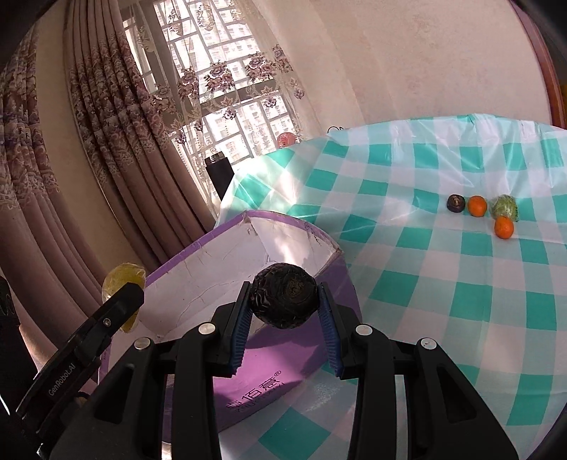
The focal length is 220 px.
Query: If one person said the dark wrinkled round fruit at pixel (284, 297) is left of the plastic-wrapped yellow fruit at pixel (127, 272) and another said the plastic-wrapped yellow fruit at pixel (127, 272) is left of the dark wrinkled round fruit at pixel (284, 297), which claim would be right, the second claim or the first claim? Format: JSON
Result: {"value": "the second claim"}
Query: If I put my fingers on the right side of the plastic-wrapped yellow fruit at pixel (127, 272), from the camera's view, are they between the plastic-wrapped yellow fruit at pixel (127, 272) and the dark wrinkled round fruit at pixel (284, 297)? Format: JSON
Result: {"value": "yes"}
